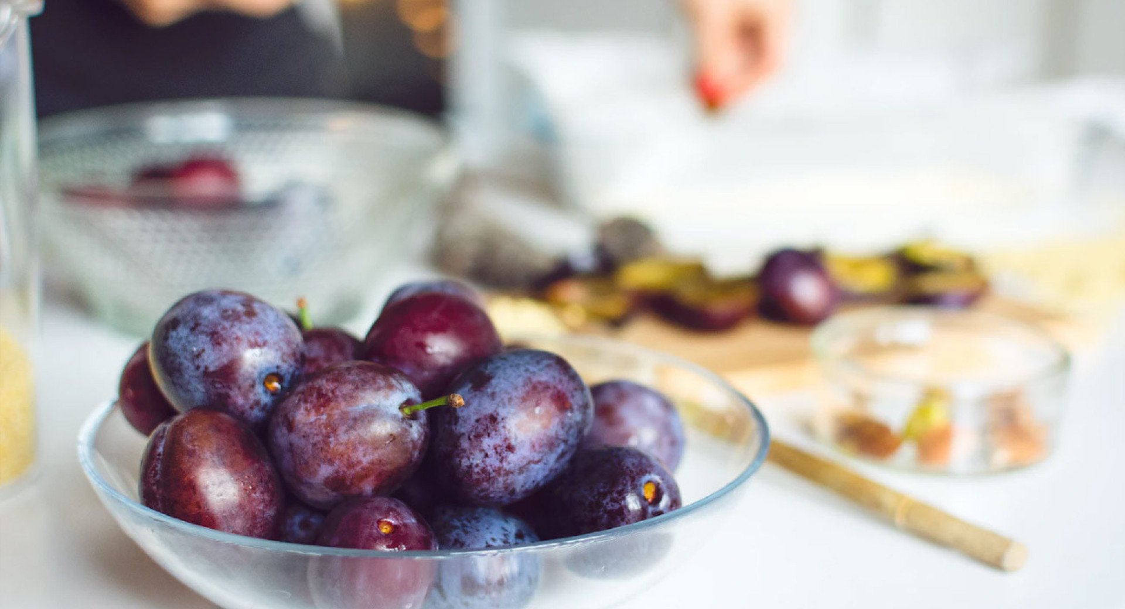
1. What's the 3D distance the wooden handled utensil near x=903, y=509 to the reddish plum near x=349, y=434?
20.7 cm
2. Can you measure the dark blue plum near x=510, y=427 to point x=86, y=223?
33.3 cm
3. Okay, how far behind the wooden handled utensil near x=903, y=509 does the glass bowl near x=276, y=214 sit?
17.3 cm
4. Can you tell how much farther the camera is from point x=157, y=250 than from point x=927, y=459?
11.3 cm
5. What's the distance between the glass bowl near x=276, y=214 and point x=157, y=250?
5.8 cm
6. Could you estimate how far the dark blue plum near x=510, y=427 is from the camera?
39.8 cm
